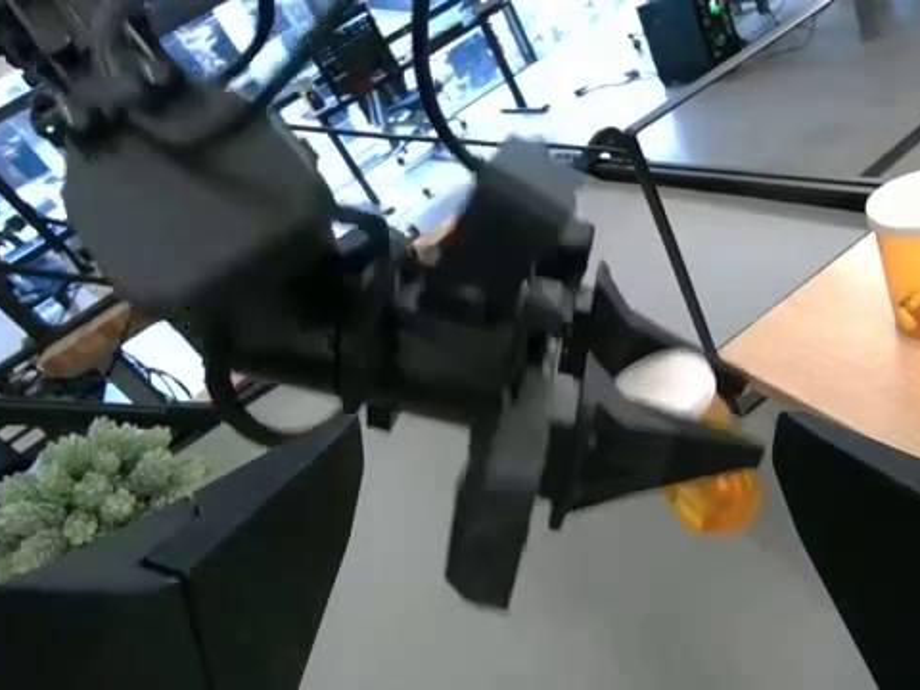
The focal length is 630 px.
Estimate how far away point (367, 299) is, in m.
0.199
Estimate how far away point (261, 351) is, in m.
0.193
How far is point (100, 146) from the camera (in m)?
0.153
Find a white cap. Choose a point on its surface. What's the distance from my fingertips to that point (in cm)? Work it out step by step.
Where the fingertips would meet: pixel (584, 450), depth ≈ 10.9 cm
White cap: pixel (669, 384), depth ≈ 23.3 cm
Ahead = object depth - fingertip depth = 23.3 - 10.9 = 12.4 cm
Right of the fingertips ≈ 4.4 cm
Down from the fingertips ≈ -0.3 cm
Distance = sqrt(ahead^2 + right^2 + down^2) = sqrt(12.4^2 + 4.4^2 + (-0.3)^2) = 13.2 cm
